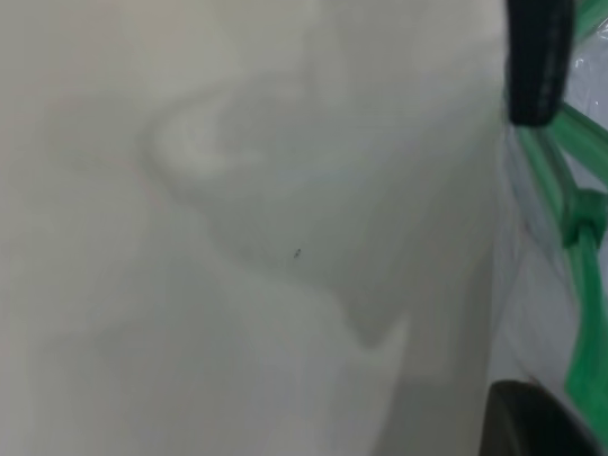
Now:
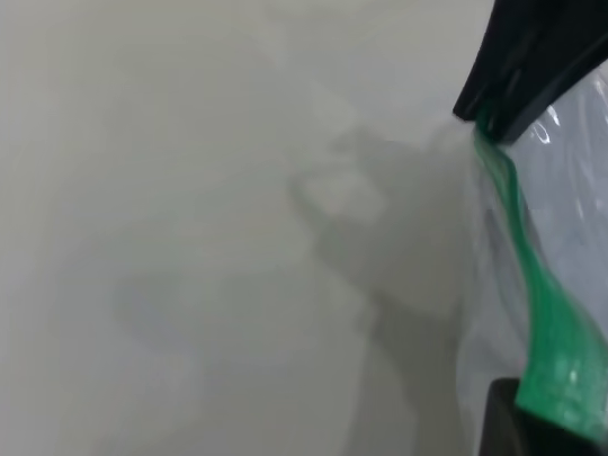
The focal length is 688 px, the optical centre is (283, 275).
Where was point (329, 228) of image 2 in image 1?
[120, 151]
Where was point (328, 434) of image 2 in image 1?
[168, 422]
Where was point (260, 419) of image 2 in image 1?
[84, 430]
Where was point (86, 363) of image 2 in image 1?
out of view
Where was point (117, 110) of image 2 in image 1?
out of view
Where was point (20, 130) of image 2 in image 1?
out of view
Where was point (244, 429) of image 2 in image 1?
[68, 449]
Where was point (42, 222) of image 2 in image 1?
out of view
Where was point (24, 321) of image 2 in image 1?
out of view
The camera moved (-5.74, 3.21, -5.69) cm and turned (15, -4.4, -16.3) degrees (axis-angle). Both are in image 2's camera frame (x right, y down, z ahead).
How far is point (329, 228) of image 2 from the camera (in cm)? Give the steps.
Match in image 1: (120, 151)
Lens distortion: small
Corrected for the turn = (120, 151) rotated by (-15, 4.4, 16.3) degrees = (192, 299)
Parallax in x = 192 - 329 = -137 px
Pixels from centre = 192 - 283 = -91 px
Depth = (focal length · move right - pixels from centre · move ahead) / parallax = (688 · (-5.74) - (-91) · (-5.69)) / (-137) = (-3949.12 - 517.79) / (-137) = -4466.91 / (-137) = 32.6 cm
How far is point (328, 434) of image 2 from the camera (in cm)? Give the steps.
Match in image 1: (168, 422)
Lens distortion: small
Corrected for the turn = (168, 422) rotated by (-15, 4.4, 16.3) degrees = (147, 585)
Parallax in x = 147 - 328 = -181 px
Pixels from centre = 147 - 283 = -136 px
Depth = (focal length · move right - pixels from centre · move ahead) / parallax = (688 · (-5.74) - (-136) · (-5.69)) / (-181) = (-3949.12 - 773.84) / (-181) = -4722.96 / (-181) = 26.1 cm
